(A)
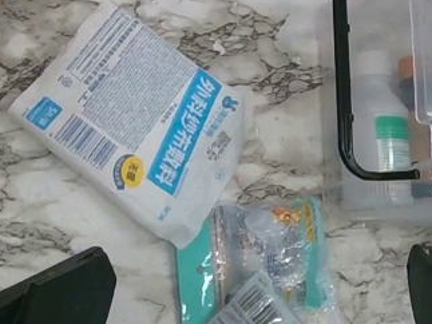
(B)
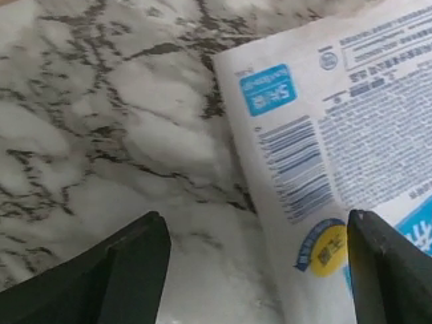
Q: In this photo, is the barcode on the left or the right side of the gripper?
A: right
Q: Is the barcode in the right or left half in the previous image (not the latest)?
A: left
